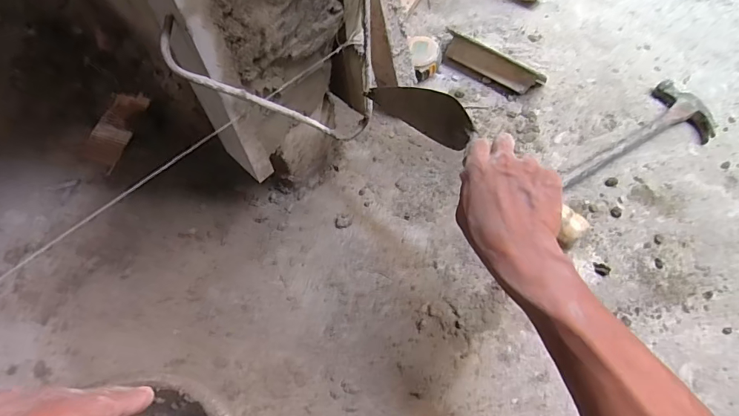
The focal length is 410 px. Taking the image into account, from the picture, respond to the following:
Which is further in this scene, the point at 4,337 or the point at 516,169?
the point at 4,337

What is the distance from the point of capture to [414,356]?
1.744ft

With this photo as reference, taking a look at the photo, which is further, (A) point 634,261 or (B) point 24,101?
(B) point 24,101

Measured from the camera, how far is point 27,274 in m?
0.582

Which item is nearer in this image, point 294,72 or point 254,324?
point 294,72

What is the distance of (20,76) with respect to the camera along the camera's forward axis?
74.3 centimetres

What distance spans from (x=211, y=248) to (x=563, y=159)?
55.9 centimetres

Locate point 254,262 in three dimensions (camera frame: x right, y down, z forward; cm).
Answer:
(-16.5, 7.8, 59.2)

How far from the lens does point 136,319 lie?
55.4 centimetres

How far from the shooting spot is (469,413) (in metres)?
0.499

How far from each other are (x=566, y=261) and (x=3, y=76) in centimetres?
95.8

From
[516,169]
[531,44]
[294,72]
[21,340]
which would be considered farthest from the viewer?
[531,44]

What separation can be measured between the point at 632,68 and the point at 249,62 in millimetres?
691

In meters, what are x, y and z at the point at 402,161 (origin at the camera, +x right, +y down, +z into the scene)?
(0.053, -0.074, 0.666)

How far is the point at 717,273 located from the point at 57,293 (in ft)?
2.944

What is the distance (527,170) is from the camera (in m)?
0.344

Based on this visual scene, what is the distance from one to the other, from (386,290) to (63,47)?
733 millimetres

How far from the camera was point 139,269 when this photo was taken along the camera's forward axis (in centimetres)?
58.6

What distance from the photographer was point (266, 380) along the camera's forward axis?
0.520 m

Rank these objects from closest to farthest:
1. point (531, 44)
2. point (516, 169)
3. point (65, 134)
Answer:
point (516, 169)
point (65, 134)
point (531, 44)

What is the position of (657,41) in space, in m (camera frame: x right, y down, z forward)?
(0.541, -0.313, 0.779)

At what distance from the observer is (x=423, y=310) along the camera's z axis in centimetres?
56.0

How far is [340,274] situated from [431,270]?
0.420ft
